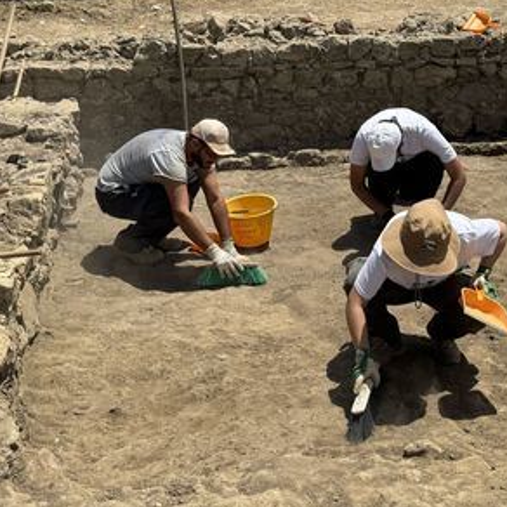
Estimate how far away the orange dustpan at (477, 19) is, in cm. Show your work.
Opposite edges: (462, 24), (497, 24)
Actual size ≈ 36.2 cm
Size in the image = 497 − 462 = 35 px
Focal length ≈ 900 px
Distance = focal length × actual size ÷ size in the image = 900 × 36.2 ÷ 35 = 930.9 cm
